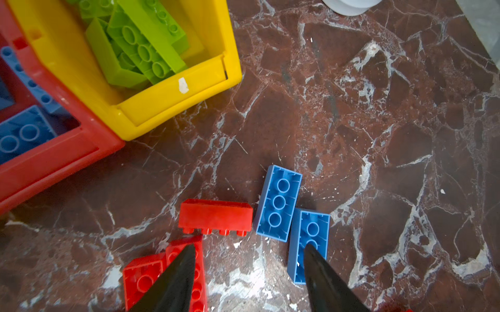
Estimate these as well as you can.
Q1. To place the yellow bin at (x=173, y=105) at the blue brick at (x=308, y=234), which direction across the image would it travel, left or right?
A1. right

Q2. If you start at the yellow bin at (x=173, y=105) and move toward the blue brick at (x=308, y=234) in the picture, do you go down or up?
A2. down

